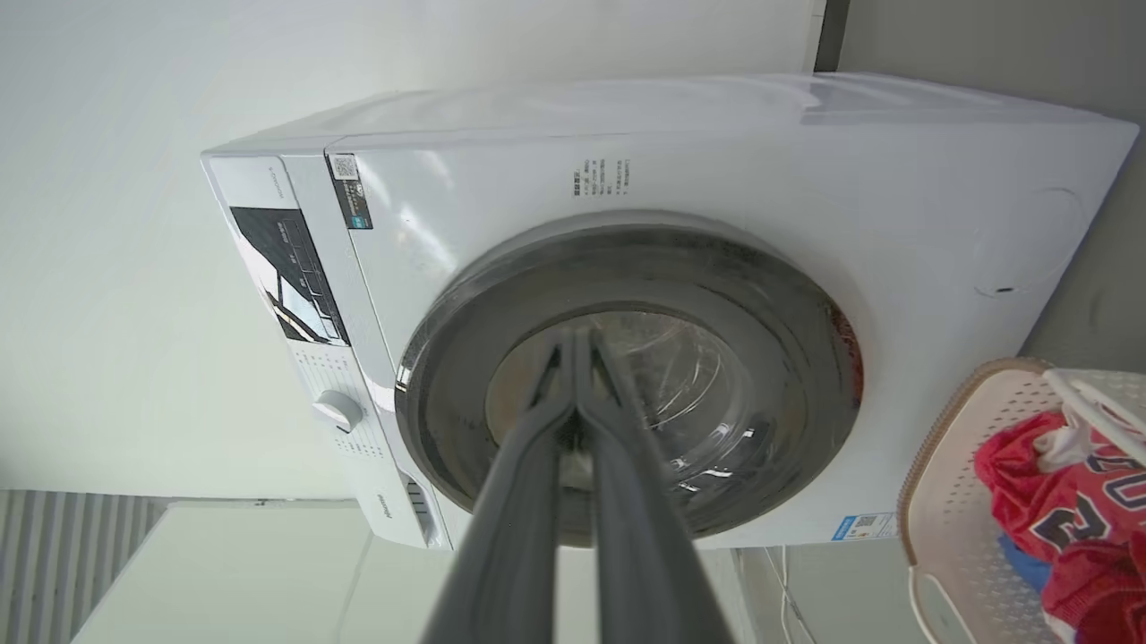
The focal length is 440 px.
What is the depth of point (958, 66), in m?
0.566
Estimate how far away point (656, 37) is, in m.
0.816
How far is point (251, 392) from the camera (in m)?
1.385
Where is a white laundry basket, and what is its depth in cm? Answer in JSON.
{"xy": [949, 529], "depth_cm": 49.7}
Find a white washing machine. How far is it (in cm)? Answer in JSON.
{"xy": [806, 233], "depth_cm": 39.5}
